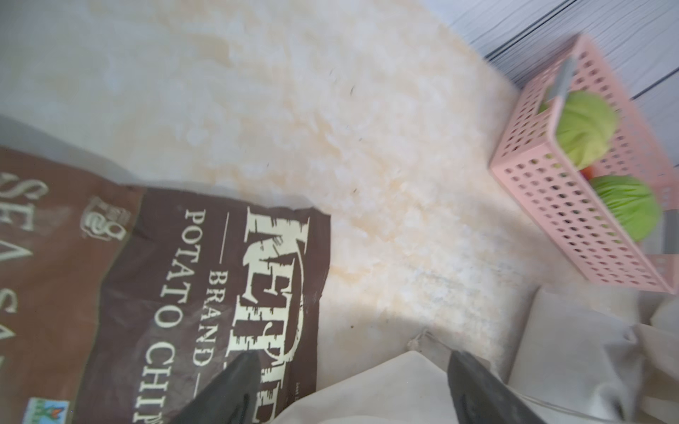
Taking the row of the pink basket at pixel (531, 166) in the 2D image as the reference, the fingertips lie below it.
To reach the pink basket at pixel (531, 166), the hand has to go right.
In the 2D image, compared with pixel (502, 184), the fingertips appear lower.
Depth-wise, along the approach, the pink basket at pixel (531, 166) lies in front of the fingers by 8.2 in.
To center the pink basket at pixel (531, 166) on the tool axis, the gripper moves 8.3 in to the right and 0.8 in up.
